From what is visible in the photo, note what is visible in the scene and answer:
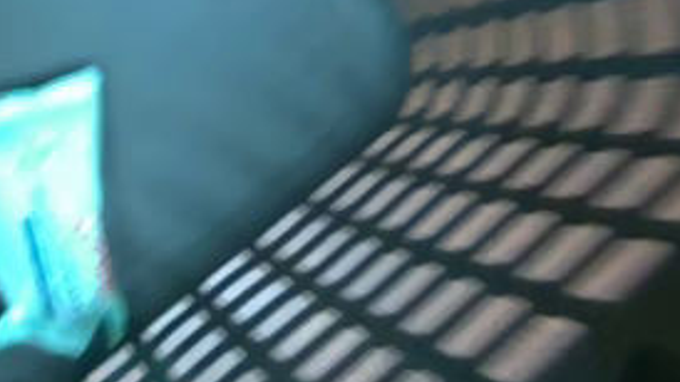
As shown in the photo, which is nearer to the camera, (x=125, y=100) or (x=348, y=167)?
(x=125, y=100)

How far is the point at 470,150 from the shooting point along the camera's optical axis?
36.2 cm

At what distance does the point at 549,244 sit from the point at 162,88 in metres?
0.206

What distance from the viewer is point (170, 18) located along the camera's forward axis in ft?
1.305

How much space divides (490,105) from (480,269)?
0.104 m

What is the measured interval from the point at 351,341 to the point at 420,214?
0.067 meters

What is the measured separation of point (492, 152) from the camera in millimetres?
350

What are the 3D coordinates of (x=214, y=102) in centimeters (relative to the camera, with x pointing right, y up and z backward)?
(-6.4, 4.5, -41.0)

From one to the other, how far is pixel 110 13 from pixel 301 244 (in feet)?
0.483

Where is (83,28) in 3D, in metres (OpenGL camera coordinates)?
(-0.127, 0.080, -0.381)

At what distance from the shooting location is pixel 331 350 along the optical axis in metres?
0.302

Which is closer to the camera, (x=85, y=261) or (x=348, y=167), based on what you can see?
(x=85, y=261)

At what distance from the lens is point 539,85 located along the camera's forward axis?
34.2 centimetres

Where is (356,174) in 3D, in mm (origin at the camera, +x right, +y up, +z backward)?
(6, 8, -405)

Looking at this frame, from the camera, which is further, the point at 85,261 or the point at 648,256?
the point at 85,261

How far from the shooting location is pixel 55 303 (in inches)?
14.96

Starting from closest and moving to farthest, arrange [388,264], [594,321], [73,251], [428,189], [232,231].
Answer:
1. [594,321]
2. [388,264]
3. [428,189]
4. [73,251]
5. [232,231]

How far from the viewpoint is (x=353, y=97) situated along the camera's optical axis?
433mm

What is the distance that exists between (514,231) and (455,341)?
0.049 metres

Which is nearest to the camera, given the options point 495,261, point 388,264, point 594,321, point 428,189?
point 594,321

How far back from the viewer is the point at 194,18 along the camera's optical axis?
0.403 m

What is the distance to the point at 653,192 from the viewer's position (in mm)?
276

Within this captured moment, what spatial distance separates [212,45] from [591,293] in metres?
0.229
